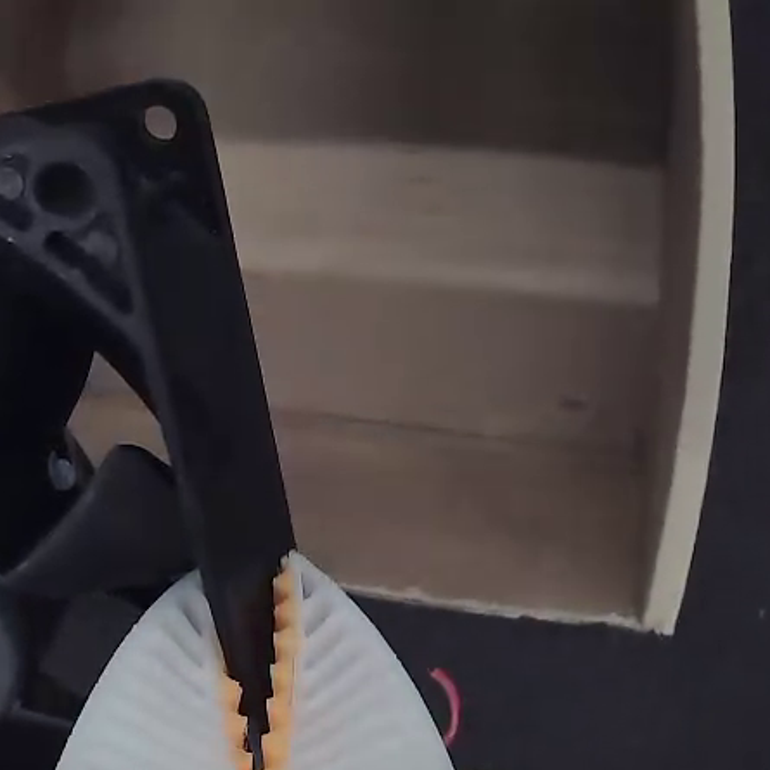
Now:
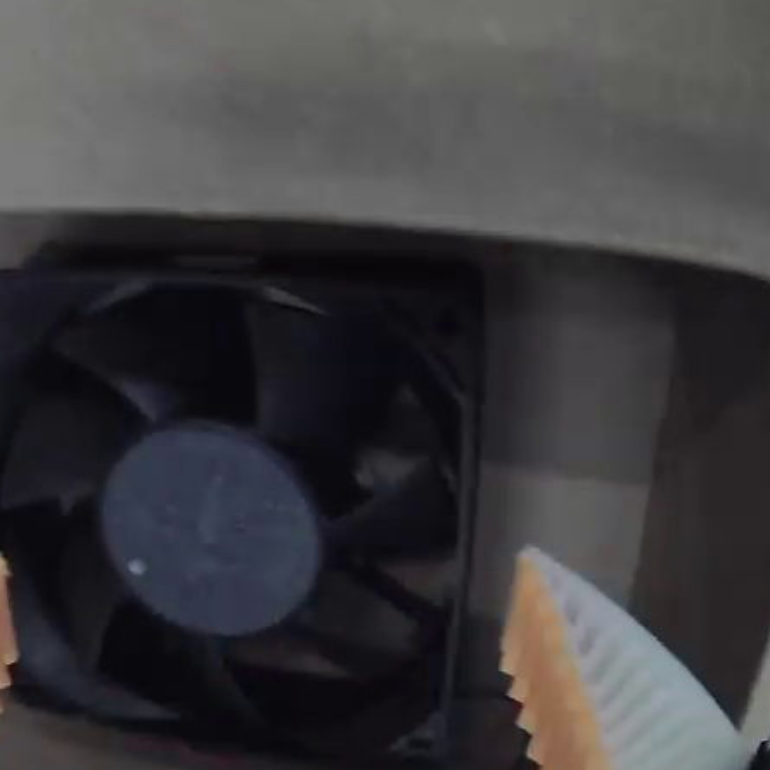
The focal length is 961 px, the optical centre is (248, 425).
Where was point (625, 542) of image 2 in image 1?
[649, 230]
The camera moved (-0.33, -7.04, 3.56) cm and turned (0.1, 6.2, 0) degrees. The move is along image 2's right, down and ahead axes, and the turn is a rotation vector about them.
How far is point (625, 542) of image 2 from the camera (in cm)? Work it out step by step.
Match in image 1: (649, 230)
Lens distortion: too large to triangulate
Depth ≈ 18.0 cm
